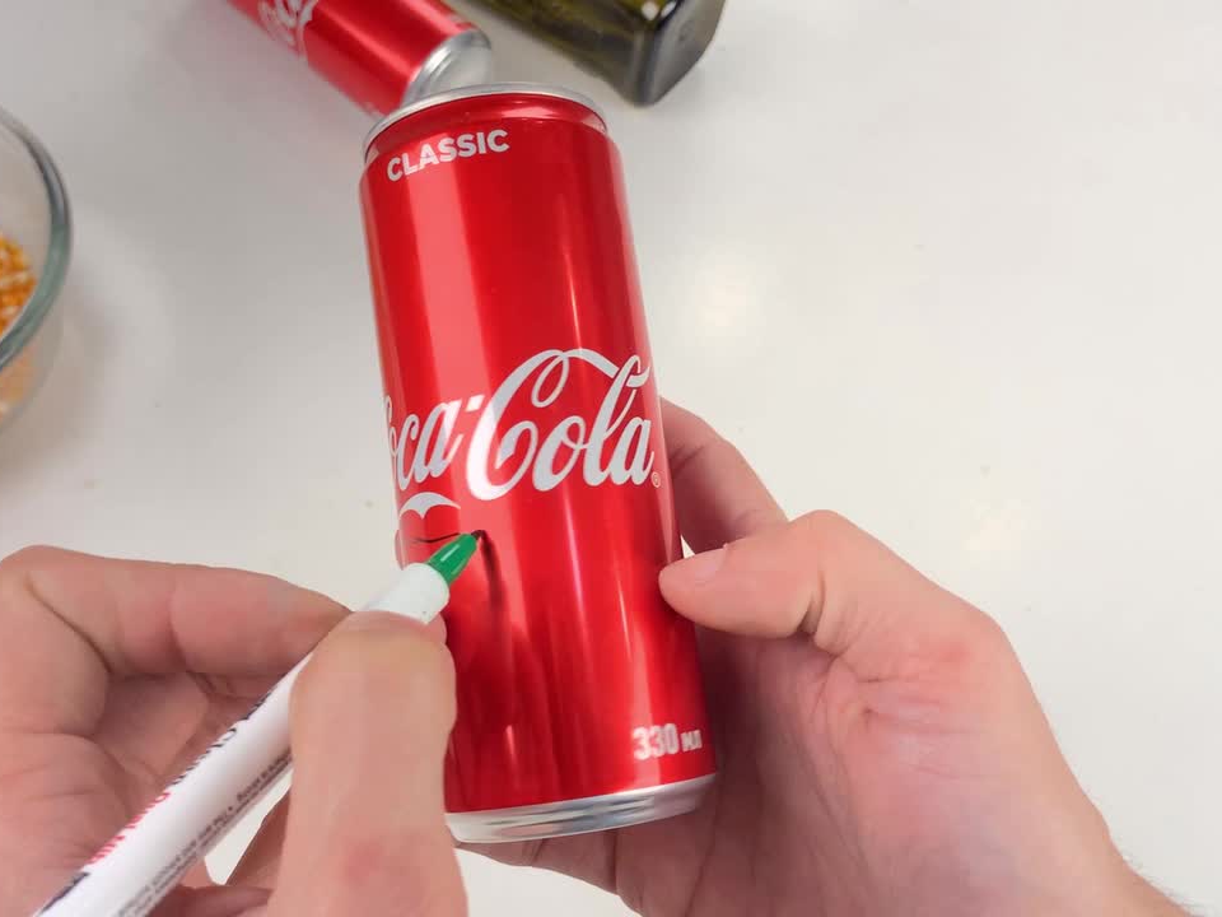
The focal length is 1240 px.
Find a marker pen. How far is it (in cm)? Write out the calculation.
Location: (227, 776)
Opposite edges: (35, 916), (475, 534)
Size in the image = √((475 − 35)² + (916 − 534)²) = 583 px
Actual size ≈ 10.1 cm
Distance from the camera = focal length × actual size / size in the image = 1240 × 10.1 / 583 = 21.5 cm
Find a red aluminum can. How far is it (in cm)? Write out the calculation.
Location: (536, 464)
Opposite edges: (471, 92), (595, 829)
Size in the image = √((595 − 471)² + (829 − 92)²) = 747 px
Actual size ≈ 14.1 cm
Distance from the camera = focal length × actual size / size in the image = 1240 × 14.1 / 747 = 23.4 cm
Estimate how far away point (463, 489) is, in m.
0.233
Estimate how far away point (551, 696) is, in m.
0.228
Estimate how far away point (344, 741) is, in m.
0.192
